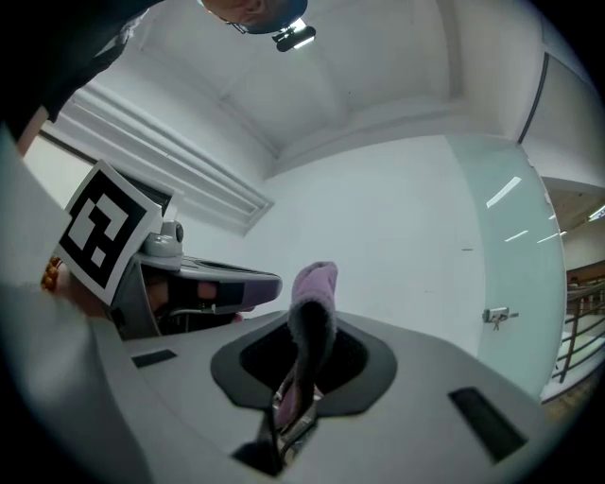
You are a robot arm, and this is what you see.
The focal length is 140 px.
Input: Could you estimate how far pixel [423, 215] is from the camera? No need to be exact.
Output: 82 centimetres
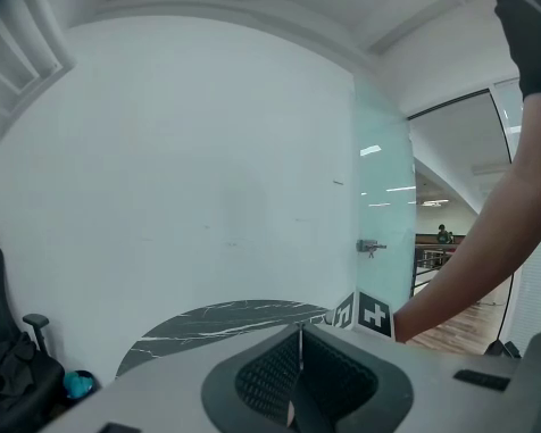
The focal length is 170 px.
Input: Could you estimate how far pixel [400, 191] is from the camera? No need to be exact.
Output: 121 centimetres
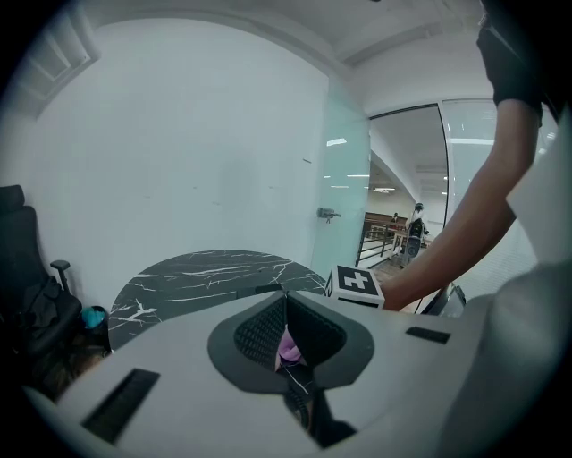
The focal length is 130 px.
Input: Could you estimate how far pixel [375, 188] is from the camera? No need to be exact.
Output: 392 centimetres
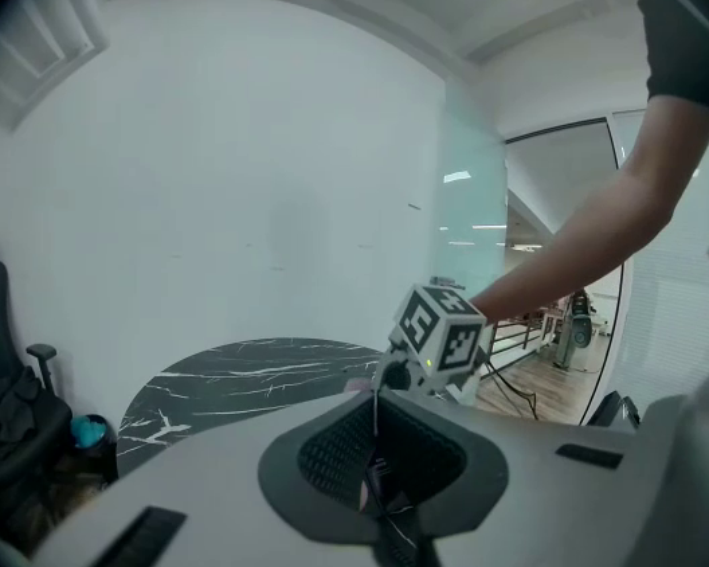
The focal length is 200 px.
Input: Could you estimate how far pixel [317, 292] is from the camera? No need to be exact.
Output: 87 centimetres
